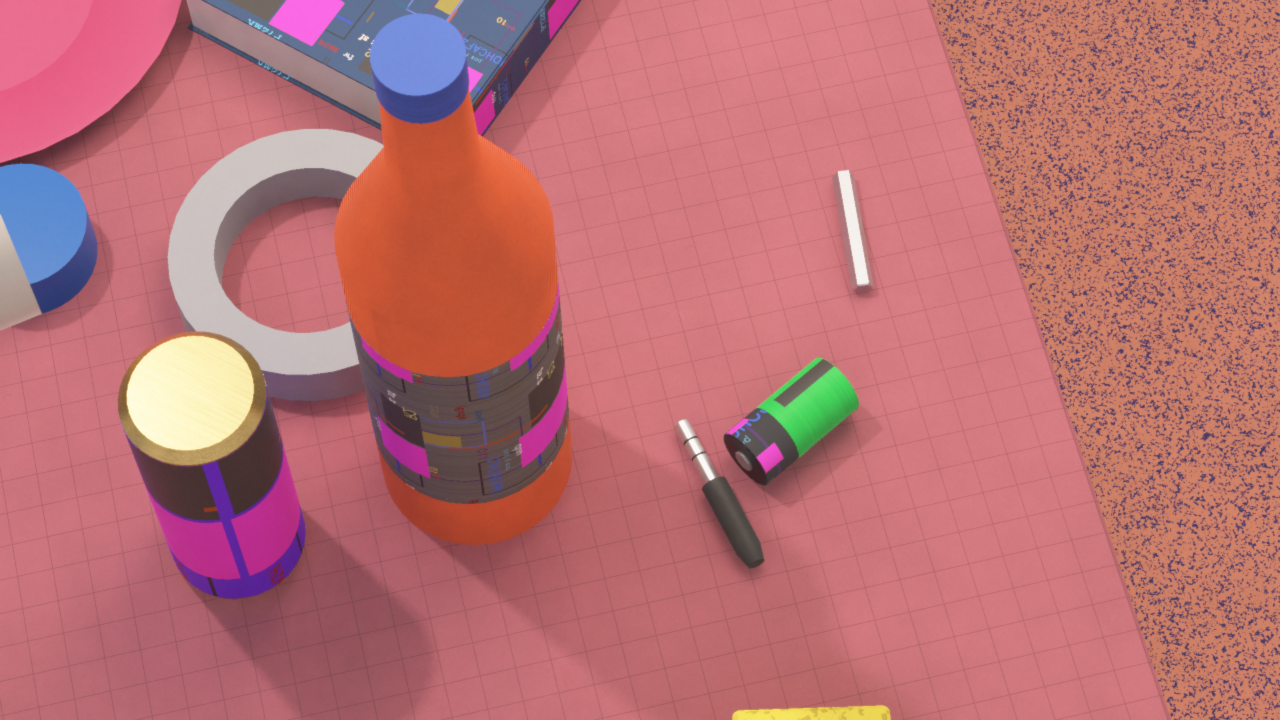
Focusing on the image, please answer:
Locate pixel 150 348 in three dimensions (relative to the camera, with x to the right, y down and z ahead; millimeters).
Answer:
(-175, -4, 1105)

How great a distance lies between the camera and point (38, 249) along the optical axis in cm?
124.5

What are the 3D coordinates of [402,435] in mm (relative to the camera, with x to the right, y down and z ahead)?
(-88, 28, 1137)

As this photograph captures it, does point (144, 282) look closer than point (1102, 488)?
Yes

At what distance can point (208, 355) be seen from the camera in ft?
3.614

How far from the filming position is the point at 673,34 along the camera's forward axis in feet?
4.320

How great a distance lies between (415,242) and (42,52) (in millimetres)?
353

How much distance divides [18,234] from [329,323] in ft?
0.428

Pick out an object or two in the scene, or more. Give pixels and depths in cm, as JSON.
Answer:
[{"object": "bottle", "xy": [454, 302], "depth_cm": 103.9}, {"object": "can", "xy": [213, 463], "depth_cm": 108.9}]

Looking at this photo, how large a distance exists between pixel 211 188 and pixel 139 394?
18.3cm

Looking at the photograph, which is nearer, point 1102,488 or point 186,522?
point 186,522

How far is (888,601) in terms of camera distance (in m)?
1.200

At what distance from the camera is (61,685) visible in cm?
118.9

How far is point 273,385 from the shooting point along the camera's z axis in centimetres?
123.2

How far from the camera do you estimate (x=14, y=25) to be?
51.92 inches

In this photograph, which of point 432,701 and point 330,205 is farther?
point 330,205

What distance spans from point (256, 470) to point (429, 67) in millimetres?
217

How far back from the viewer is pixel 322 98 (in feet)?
4.278
